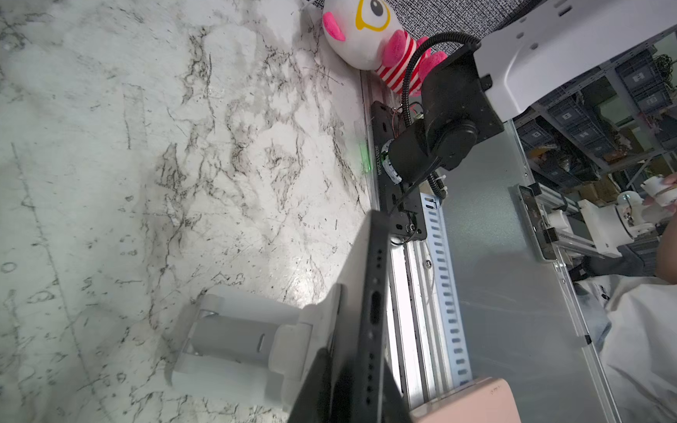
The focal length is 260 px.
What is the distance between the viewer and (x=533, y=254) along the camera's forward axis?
1.705 ft

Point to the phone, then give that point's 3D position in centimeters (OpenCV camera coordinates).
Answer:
(370, 298), at (0.9, 2.3, 7.3)

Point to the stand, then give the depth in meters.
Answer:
(238, 338), 0.157 meters

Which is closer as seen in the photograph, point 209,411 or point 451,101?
point 209,411

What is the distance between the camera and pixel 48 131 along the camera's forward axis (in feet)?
0.600

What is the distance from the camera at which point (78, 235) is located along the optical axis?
0.563ft

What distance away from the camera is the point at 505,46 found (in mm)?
223

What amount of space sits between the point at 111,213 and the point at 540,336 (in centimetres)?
58.8

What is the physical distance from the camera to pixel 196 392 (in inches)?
6.51

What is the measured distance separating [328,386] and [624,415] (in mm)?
960

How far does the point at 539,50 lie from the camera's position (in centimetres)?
20.1

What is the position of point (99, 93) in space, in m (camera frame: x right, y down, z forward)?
(-0.182, -0.084, 0.207)

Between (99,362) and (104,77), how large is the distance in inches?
7.65

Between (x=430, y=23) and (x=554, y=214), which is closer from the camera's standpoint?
(x=430, y=23)

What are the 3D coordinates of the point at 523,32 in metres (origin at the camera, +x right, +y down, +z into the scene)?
(0.157, -0.141, 0.215)

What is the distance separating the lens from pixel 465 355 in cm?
31.6

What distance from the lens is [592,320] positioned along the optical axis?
1.950 feet

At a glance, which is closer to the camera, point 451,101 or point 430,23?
point 451,101
